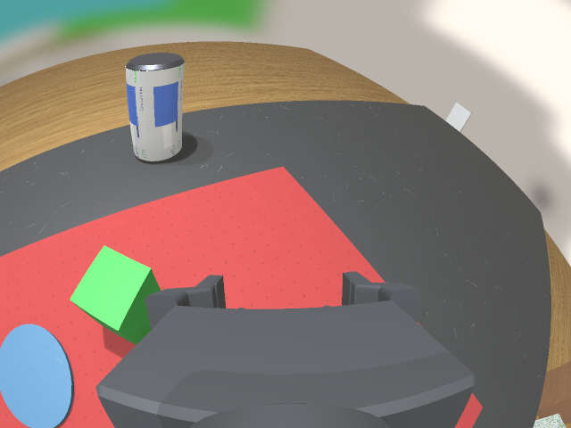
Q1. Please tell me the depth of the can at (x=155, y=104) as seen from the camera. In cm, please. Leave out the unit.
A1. 21.1

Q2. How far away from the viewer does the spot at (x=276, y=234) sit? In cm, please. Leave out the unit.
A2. 24.2

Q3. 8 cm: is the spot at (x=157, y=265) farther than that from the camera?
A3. Yes.

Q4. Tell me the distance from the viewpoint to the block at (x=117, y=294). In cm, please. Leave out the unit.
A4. 11.3

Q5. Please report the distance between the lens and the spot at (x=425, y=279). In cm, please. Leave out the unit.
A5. 24.9

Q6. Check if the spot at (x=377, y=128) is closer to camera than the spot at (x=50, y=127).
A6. Yes.

